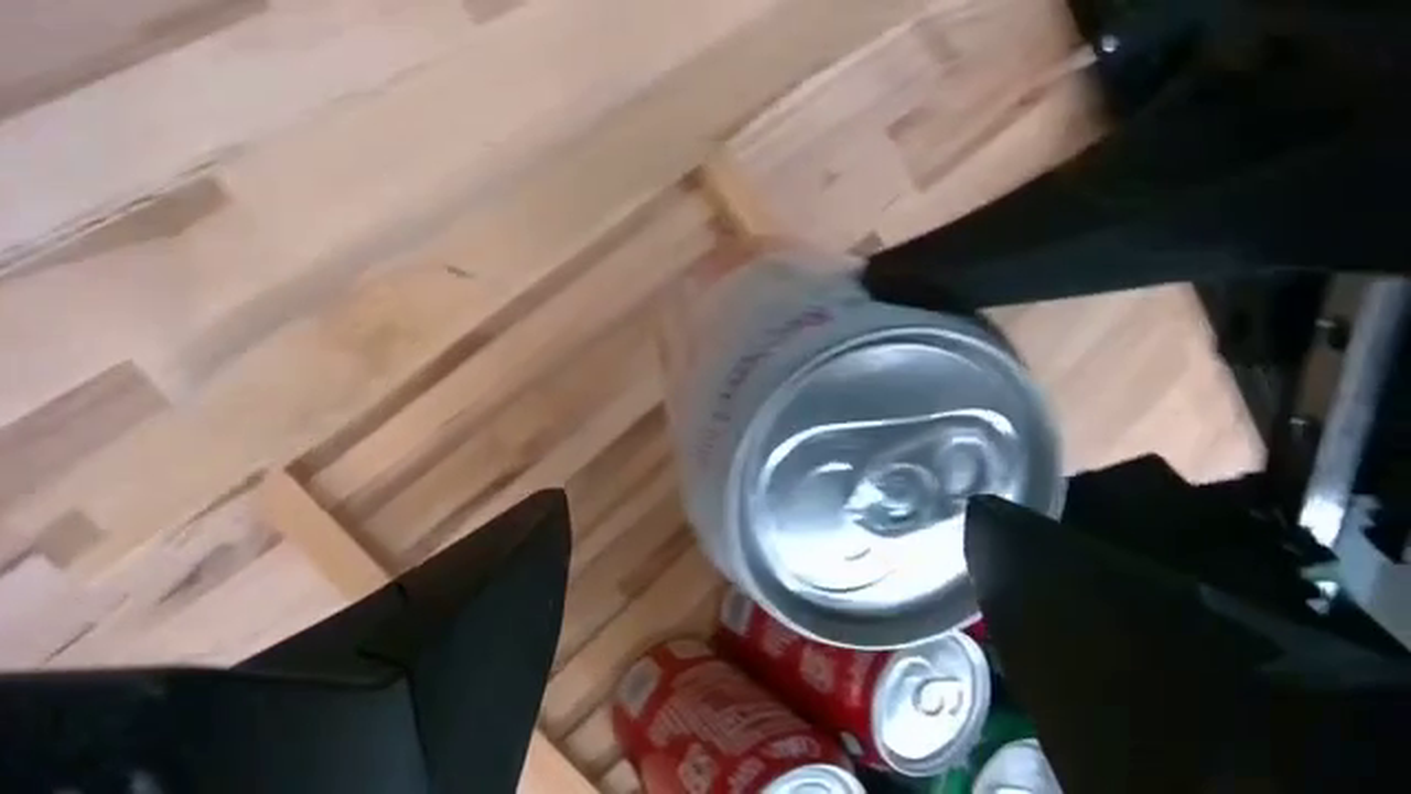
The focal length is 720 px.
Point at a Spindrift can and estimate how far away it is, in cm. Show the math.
Pixel: (860, 415)
Edges: (770, 609), (914, 311)
Size in the image = sqrt((914 - 770)^2 + (609 - 311)^2) = 331 px
Actual size ≈ 5.2 cm
Distance from the camera = focal length * actual size / size in the image = 720 * 5.2 / 331 = 11.3 cm
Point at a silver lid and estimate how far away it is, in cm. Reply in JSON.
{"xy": [933, 684], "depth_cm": 25.4}
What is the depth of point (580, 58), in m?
0.331
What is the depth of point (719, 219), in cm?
35.6
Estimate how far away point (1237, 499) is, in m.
0.146
